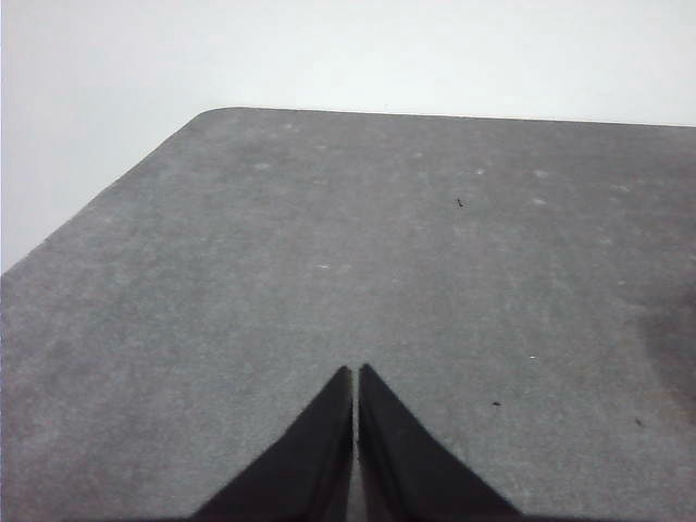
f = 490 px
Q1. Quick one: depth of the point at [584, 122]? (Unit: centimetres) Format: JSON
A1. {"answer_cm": 68.3}

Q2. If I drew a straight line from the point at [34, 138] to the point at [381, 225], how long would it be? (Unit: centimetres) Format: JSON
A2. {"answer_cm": 61.8}

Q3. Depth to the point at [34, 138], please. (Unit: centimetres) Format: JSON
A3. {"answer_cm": 74.8}

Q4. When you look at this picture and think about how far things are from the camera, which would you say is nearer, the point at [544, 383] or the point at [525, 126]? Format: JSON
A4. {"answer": "point at [544, 383]"}

